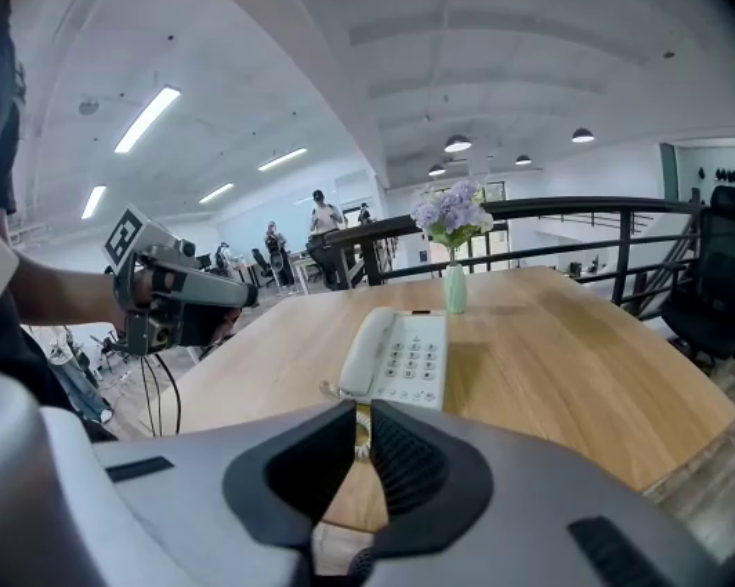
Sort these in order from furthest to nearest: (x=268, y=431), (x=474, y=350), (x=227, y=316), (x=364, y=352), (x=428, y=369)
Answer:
(x=474, y=350) > (x=364, y=352) > (x=428, y=369) > (x=227, y=316) > (x=268, y=431)

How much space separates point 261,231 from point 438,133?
535.8 cm

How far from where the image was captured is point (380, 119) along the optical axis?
3723mm

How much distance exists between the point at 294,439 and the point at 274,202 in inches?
245.46

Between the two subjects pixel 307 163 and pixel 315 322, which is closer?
pixel 315 322

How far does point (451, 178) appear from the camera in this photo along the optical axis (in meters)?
5.92

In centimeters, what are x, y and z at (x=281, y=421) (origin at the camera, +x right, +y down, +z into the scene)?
(-3.5, 5.2, 7.3)

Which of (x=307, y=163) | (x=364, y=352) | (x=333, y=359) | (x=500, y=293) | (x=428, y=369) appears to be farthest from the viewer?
(x=307, y=163)

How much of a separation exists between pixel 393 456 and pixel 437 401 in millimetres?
219

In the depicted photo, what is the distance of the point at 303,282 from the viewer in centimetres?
272.7

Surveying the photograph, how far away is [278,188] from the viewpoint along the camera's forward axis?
16.585 ft

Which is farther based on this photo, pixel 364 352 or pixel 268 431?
pixel 364 352

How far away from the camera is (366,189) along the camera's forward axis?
16.860 ft

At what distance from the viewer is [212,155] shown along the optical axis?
341.5 centimetres

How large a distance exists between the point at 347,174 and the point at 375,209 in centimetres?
115.3

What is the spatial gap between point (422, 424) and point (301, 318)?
702 mm

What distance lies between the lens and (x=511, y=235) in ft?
16.73

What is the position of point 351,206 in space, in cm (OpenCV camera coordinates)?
(-41.2, -232.5, 531.6)

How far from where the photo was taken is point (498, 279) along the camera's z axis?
2.225 ft

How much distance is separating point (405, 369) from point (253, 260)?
6.20m

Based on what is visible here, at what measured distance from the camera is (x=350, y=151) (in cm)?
449.6

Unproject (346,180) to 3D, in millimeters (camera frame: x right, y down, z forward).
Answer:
(-541, -2967, 5052)

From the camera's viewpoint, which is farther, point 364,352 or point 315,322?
point 315,322
